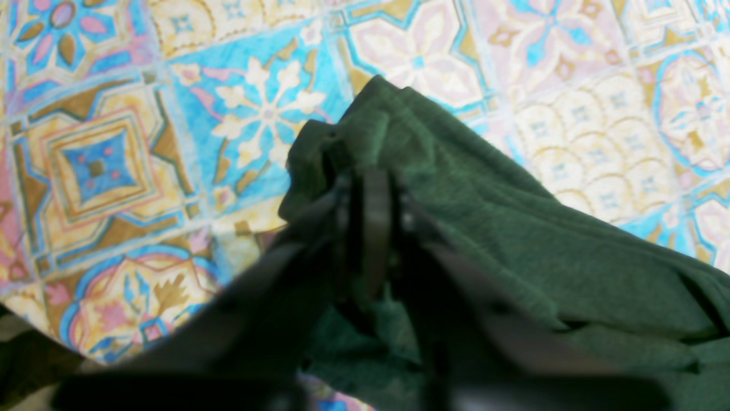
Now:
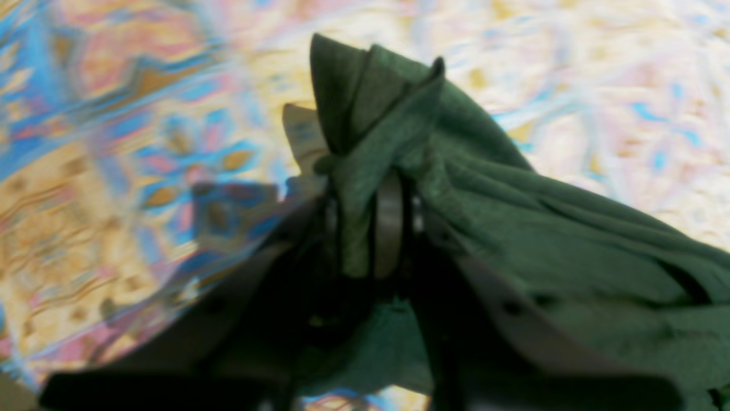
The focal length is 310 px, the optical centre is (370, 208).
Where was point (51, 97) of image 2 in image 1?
out of view
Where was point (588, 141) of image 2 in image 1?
[460, 23]
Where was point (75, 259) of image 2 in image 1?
out of view
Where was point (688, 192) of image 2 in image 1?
[565, 87]
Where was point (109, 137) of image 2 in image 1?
out of view
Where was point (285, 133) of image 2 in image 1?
out of view
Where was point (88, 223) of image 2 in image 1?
out of view
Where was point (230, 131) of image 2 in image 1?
out of view
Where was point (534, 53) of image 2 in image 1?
out of view
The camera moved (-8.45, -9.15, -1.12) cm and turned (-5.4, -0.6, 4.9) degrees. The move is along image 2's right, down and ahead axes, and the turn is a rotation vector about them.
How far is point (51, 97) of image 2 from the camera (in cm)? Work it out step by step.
In image 1: out of view, so can't triangulate
Depth ≈ 16.2 cm
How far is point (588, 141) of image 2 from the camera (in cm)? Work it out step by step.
In image 1: (460, 23)
Lens distortion: small
Without the rotation = (460, 23) rotated by (5.4, 0.6, -4.9) degrees = (451, -28)
Parallax in y = -28 - 141 = -169 px
Pixels from centre = -28 - 208 = -236 px
Depth = (focal length × move down - pixels from centre × move ahead) / parallax = (310 × (-9.15) - (-236) × (-1.12)) / (-169) = (-2836.5 - 264.32) / (-169) = -3100.82 / (-169) = 18.3 cm
